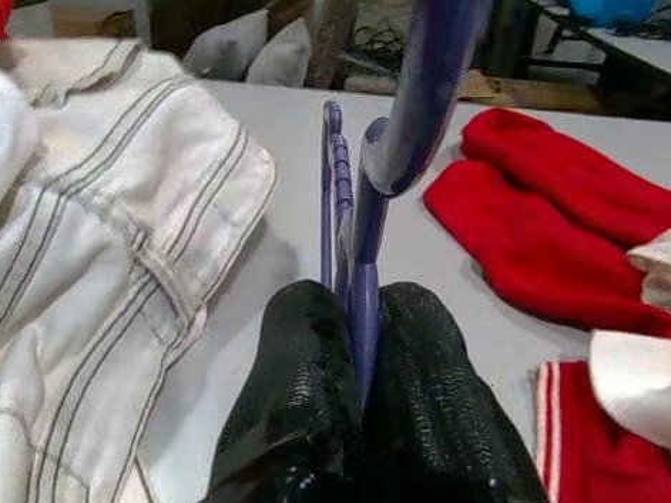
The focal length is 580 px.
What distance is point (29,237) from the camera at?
19.8 centimeters
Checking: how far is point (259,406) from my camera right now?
6.4 centimeters
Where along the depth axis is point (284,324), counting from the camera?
7.9 centimeters
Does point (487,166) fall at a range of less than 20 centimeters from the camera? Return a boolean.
false
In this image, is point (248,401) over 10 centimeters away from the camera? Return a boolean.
false
